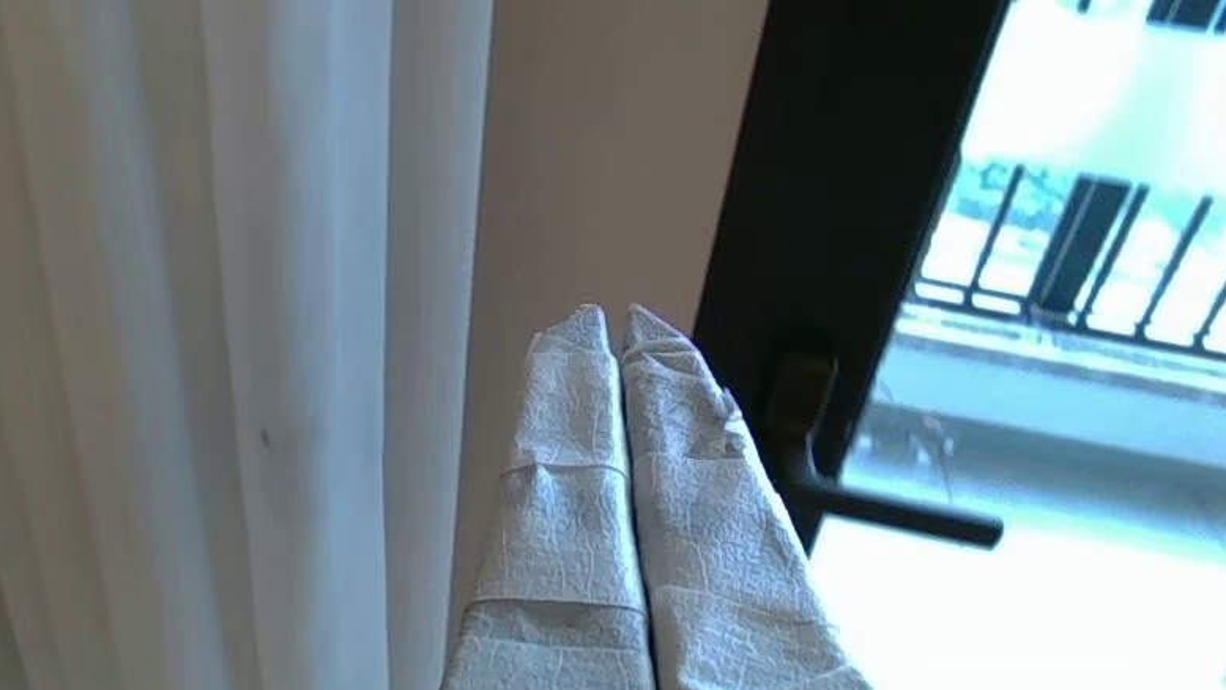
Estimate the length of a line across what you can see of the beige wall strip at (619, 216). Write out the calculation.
Real size ≈ 10.6 cm
Edges: (481, 205), (715, 225)
Apparent size = √((715 − 481)² + (225 − 205)²) = 235 px
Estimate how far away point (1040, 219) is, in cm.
206.9
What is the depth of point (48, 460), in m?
0.36
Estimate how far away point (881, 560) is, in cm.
191.3
